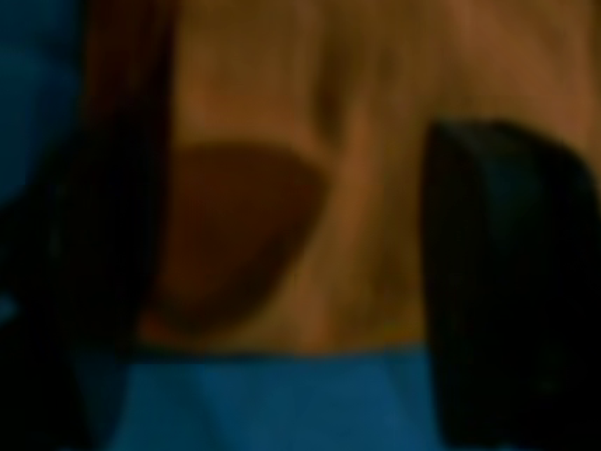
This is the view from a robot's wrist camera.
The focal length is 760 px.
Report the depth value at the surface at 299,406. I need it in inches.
5.7 inches
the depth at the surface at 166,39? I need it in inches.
5.0 inches
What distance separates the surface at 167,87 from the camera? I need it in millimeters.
124 millimeters
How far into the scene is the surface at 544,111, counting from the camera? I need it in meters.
0.154 meters
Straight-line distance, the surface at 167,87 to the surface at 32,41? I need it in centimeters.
2.4 centimeters
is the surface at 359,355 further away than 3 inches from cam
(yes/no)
yes
